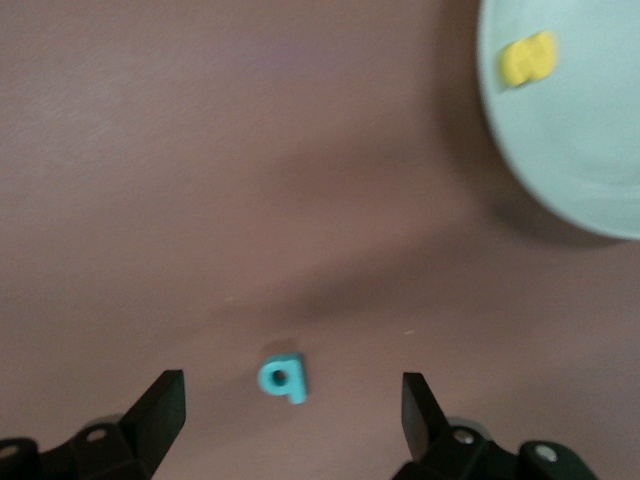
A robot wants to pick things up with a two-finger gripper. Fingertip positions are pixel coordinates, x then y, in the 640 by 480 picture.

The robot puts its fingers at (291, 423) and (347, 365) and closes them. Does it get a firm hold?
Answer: No

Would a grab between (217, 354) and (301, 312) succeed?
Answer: No

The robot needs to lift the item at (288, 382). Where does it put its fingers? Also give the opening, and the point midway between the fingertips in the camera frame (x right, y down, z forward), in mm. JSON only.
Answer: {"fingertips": [[242, 374], [321, 380]], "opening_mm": 49, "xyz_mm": [-25, 83, 236]}

